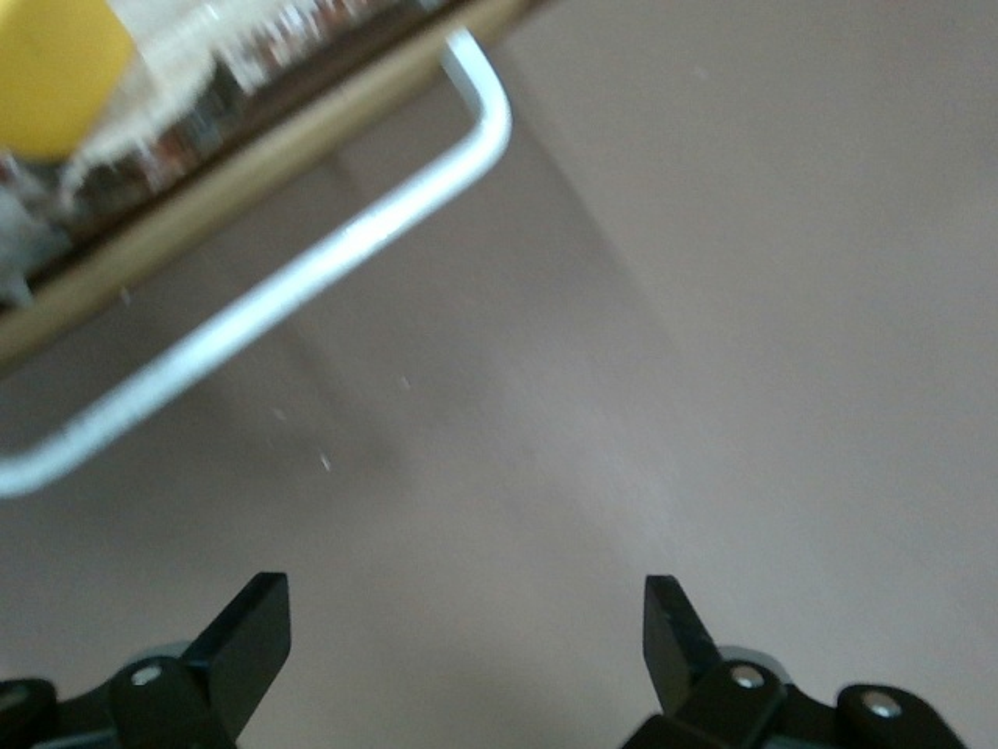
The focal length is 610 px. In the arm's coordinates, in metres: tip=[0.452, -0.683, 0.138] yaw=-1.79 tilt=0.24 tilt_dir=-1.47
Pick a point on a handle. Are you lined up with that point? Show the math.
Handle: pixel (122, 414)
Spot straight below the gripper: (417, 499)
Gap right in the image ≈ -0.083 m
Gap up in the image ≈ 0.055 m
Image right, in the arm's axes = (cos(yaw), sin(yaw)) = (cos(-1.79), sin(-1.79)) = (-0.217, -0.976)
Image up, in the arm's axes = (-sin(yaw), cos(yaw)) = (0.976, -0.217)
Move = gap right * image right + gap up * image up = -0.083 * (-0.217, -0.976) + 0.055 * (0.976, -0.217) = (0.072, 0.069) m
New position = tip + move = (0.452, -0.683) + (0.072, 0.069) = (0.524, -0.614) m
Length of the move = sqrt(0.072^2 + 0.069^2) = 0.100 m
Lined up (within 0.02 m)? 0.100 >= 0.02, so no
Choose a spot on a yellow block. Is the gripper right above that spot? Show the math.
Yellow block: pixel (64, 47)
Spot straight below the gripper: (417, 499)
Gap right in the image ≈ -0.093 m
Gap up in the image ≈ 0.143 m
Image right, in the arm's axes = (cos(yaw), sin(yaw)) = (cos(-1.79), sin(-1.79)) = (-0.217, -0.976)
Image up, in the arm's axes = (-sin(yaw), cos(yaw)) = (0.976, -0.217)
Move = gap right * image right + gap up * image up = -0.093 * (-0.217, -0.976) + 0.143 * (0.976, -0.217) = (0.160, 0.060) m
New position = tip + move = (0.452, -0.683) + (0.160, 0.060) = (0.612, -0.623) m
Length of the move = sqrt(0.160^2 + 0.060^2) = 0.171 m
Lined up (within 0.02 m)? 0.171 >= 0.02, so no
